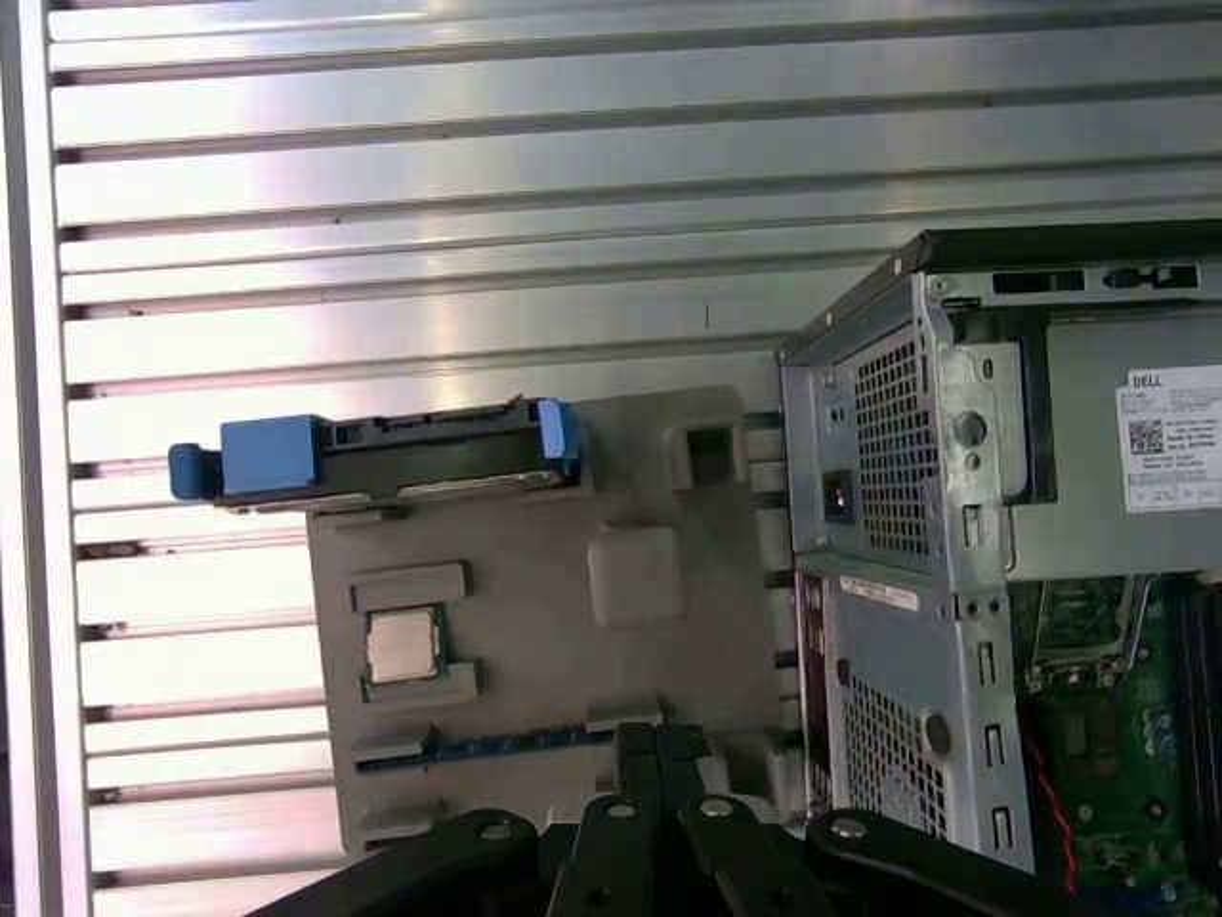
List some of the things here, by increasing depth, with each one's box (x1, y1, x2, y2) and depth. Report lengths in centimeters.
- open desktop computer: [779, 222, 1222, 913], 21.1 cm
- silver CPU chip: [367, 608, 439, 684], 35.6 cm

